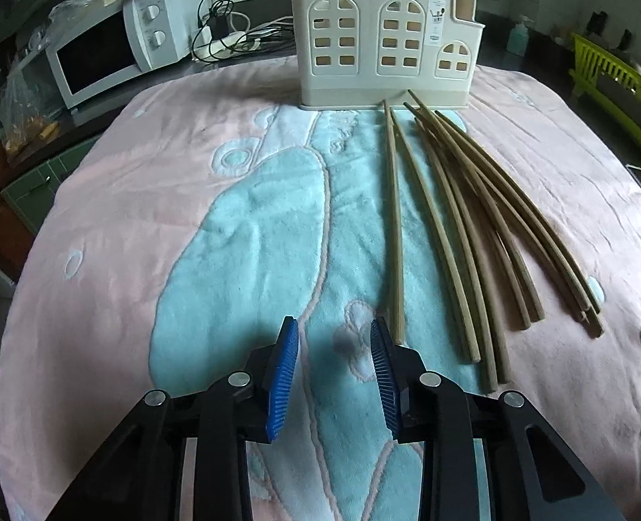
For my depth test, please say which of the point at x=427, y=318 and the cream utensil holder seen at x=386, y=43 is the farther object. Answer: the cream utensil holder seen at x=386, y=43
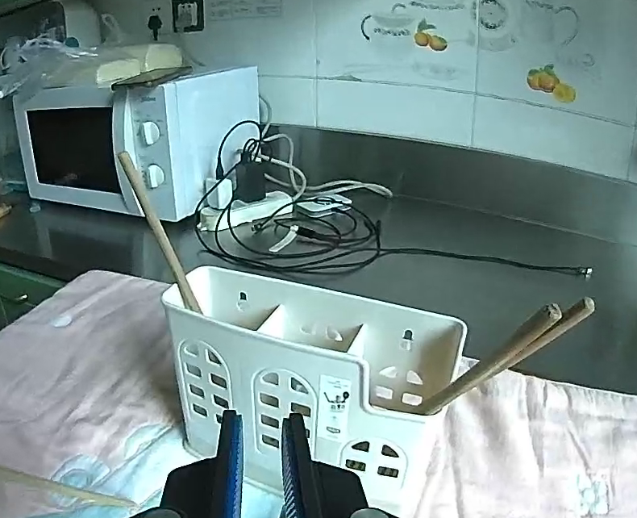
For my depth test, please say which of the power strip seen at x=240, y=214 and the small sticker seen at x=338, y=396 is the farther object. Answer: the power strip
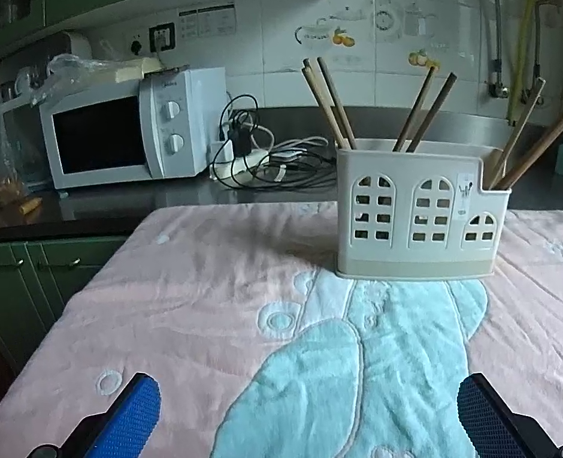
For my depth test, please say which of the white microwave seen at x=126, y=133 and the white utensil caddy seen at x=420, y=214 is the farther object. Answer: the white microwave
